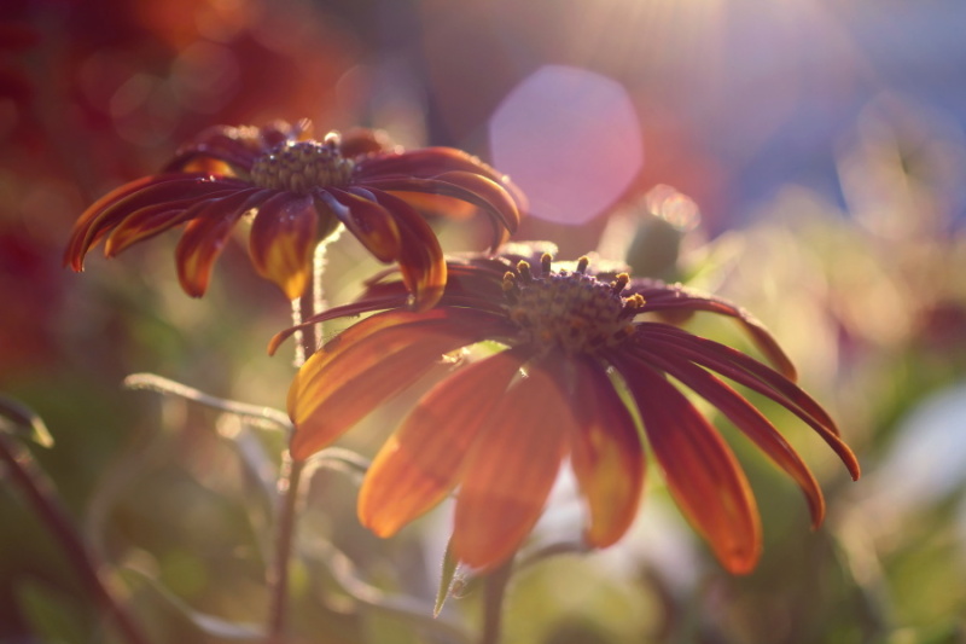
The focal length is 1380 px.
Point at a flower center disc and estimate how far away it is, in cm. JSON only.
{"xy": [570, 308], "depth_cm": 16.6}
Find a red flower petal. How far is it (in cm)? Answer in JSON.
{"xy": [373, 370], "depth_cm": 14.6}
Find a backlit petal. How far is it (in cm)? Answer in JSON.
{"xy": [697, 468], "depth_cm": 14.4}
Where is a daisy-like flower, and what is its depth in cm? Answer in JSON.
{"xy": [552, 406], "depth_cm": 14.4}
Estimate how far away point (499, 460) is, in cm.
13.7
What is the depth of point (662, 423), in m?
0.152
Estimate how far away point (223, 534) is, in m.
0.244
